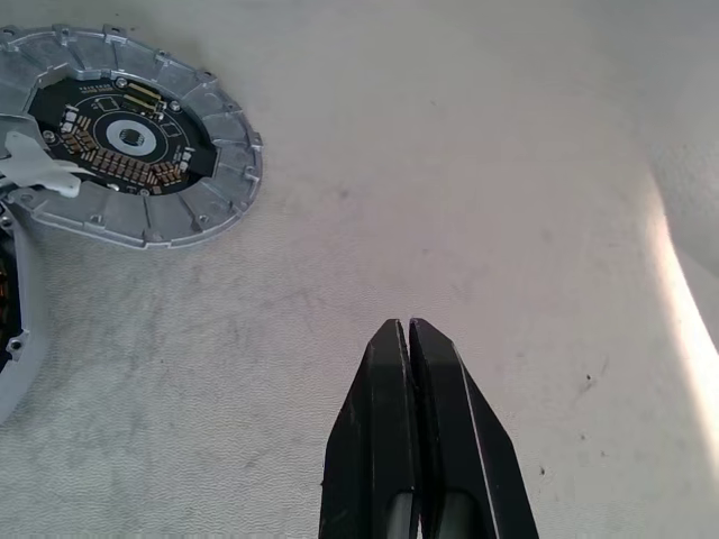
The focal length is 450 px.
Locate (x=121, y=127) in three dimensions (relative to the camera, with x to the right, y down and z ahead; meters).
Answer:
(-0.080, -0.049, 0.151)

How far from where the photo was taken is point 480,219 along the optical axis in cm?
23.6

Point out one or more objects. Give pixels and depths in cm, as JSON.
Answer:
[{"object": "lid", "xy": [129, 140], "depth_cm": 15.0}]

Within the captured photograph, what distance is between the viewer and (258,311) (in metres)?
0.17

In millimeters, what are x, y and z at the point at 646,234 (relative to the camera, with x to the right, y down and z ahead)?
(206, -25, 305)

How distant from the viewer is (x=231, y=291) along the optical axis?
0.535 ft

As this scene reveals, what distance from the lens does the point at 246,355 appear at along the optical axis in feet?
0.52

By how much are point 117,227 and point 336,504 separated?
10.5 cm

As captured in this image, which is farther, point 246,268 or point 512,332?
point 512,332

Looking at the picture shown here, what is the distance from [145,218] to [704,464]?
31.5 cm

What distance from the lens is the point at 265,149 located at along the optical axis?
188mm

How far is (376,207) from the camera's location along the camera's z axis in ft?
0.68

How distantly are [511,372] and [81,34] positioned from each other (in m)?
0.22

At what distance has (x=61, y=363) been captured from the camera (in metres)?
0.13

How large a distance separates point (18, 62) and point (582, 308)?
0.28 metres

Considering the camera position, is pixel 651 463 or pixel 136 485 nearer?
pixel 136 485

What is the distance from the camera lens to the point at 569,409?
217 mm

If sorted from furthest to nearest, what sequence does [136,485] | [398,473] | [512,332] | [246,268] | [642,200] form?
[642,200] → [512,332] → [246,268] → [136,485] → [398,473]
